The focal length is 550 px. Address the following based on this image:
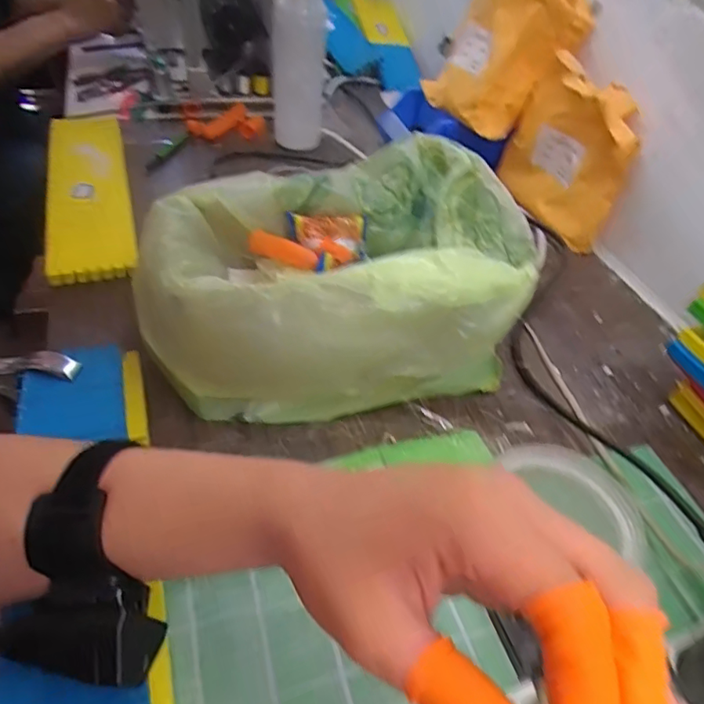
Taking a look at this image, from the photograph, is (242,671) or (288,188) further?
(288,188)

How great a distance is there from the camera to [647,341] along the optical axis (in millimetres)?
547

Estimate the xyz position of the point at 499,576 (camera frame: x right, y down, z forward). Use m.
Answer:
(0.043, 0.066, 0.161)

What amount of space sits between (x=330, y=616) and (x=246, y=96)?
845mm

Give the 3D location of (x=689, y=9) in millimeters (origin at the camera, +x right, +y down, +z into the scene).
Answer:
(315, -320, 512)

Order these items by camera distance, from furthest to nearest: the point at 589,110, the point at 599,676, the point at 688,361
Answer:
1. the point at 589,110
2. the point at 688,361
3. the point at 599,676

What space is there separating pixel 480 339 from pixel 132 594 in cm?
29.0

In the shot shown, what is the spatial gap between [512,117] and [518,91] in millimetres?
42

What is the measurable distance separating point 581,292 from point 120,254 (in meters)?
0.564

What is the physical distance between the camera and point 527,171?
0.703 metres

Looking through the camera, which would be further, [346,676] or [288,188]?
[288,188]

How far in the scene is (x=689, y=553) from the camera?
1.297 ft

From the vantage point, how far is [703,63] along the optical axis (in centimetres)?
50.7

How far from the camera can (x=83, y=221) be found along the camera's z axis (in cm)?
65.8

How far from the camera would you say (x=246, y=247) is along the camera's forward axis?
1.476 feet

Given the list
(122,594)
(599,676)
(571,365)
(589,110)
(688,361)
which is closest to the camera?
(599,676)

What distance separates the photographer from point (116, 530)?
24.4 centimetres

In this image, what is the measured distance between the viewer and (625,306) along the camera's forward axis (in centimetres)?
58.1

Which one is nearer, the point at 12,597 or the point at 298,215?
the point at 12,597

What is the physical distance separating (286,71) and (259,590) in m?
0.668

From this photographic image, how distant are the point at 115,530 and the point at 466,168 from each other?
39.7cm

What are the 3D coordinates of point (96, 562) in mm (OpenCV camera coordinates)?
(-117, 97, 252)

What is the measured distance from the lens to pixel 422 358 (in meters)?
0.424
